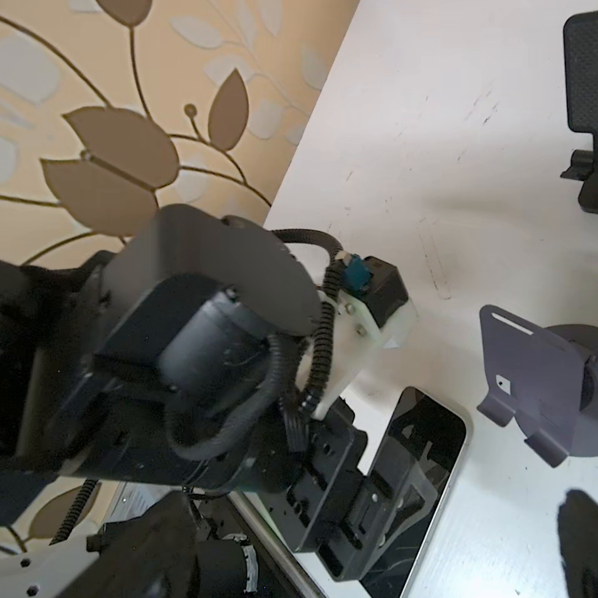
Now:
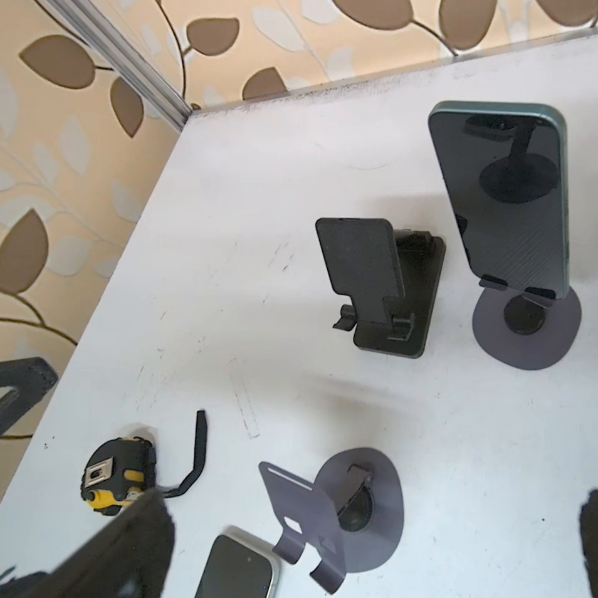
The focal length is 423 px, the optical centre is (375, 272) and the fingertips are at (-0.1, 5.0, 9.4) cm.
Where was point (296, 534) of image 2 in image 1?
[505, 396]
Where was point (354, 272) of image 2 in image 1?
out of view
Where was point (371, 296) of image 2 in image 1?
out of view
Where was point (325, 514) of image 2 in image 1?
[562, 376]
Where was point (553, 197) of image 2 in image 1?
out of view
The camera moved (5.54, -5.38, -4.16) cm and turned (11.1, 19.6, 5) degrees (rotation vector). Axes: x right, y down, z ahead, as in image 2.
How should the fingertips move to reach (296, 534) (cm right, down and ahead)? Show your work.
Same point in image 1: (505, 396)
Lens distortion: small
Without the rotation = (505, 396) rotated by (-11.1, -19.6, -5) degrees = (374, 477)
Shift in x = 374 - 296 = 78 px
Pixels from centre = 374 - 375 = -1 px
Depth = (focal length × move right - pixels from centre × move ahead) / shift = (423 × 5.54 - (-1) × (-4.16)) / 78 = (2343.42 - 4.16) / 78 = 2339.26 / 78 = 30.0 cm
Right of the camera ≈ -5.7 cm
Down from the camera ≈ 17.5 cm
Offset = (right, down, depth) - fingertips = (-5.7, 17.5, 30.0) - (-0.1, 5.0, 9.4) = (-5.6, 12.5, 20.6) cm
If I closed now, would that point be between the fingertips? no
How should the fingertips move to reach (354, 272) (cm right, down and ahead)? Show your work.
Same point in image 1: out of view, so can't triangulate
Depth ≈ 34.1 cm
Right of the camera = (x - centre x) × depth / focal length = (354 - 375) × 34.1 / 423 = -1.7 cm
Down from the camera = (y - centre y) × depth / focal length = (272 - 272) × 34.1 / 423 = 0.0 cm
Offset = (right, down, depth) - fingertips = (-1.7, 0.0, 34.1) - (-0.1, 5.0, 9.4) = (-1.6, -5.0, 24.7) cm
If I closed now, would that point be between the fingertips? no
